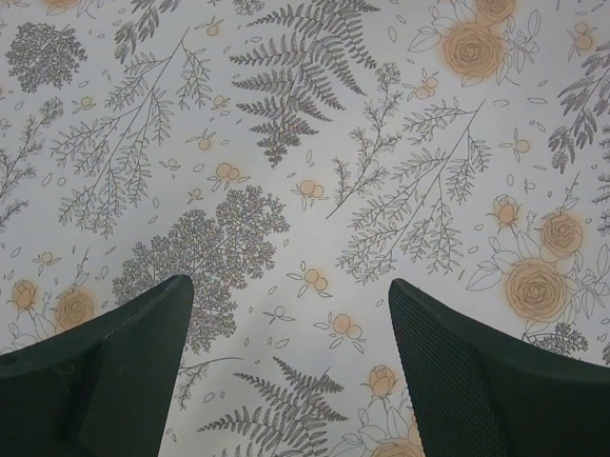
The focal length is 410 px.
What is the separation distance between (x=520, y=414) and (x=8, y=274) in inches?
12.82

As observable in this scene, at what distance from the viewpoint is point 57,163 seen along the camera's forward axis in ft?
0.960

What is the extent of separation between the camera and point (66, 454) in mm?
68

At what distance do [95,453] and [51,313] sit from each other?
9.48 inches

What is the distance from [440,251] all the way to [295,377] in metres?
0.127

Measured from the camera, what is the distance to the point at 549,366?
0.238 feet

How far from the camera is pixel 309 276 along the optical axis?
10.88 inches

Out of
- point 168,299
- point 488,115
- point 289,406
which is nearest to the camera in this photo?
point 168,299

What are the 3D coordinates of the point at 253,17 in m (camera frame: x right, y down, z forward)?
(-0.038, -0.156, 0.306)

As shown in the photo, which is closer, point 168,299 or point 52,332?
point 168,299

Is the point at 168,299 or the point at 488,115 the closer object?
the point at 168,299

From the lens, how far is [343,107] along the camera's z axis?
294 mm

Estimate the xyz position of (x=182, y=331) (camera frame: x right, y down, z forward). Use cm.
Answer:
(-4.2, 3.6, 14.1)

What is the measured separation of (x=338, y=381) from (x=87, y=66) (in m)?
0.290

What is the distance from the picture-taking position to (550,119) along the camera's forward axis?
0.289 metres

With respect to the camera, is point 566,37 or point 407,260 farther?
point 566,37

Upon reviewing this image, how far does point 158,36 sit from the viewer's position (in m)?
0.306

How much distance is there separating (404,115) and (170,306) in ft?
0.738

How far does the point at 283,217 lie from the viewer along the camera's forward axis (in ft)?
0.928

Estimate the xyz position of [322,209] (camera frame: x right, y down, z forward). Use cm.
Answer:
(1.2, -1.3, 28.3)

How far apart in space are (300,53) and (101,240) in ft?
0.640

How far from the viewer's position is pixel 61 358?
73 millimetres

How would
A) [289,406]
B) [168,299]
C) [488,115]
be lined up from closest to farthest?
[168,299], [289,406], [488,115]
